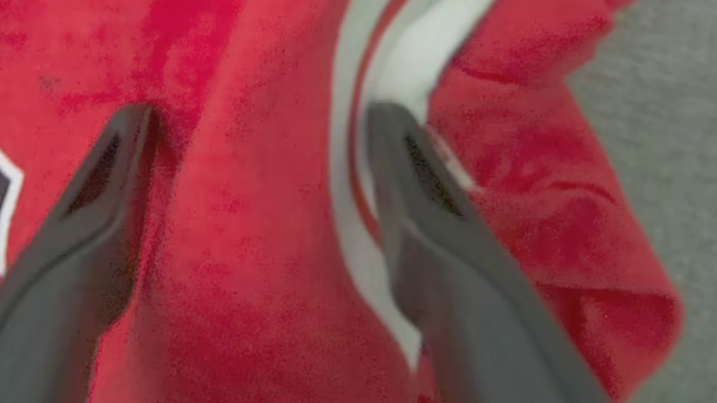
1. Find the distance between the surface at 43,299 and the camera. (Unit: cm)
7.4
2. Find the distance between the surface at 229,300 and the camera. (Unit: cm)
10.0
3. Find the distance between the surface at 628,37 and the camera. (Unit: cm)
13.7
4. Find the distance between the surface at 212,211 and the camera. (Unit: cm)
9.6
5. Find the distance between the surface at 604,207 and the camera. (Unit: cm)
12.1
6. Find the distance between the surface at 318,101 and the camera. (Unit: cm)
9.6
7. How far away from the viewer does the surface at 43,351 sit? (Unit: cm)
7.1
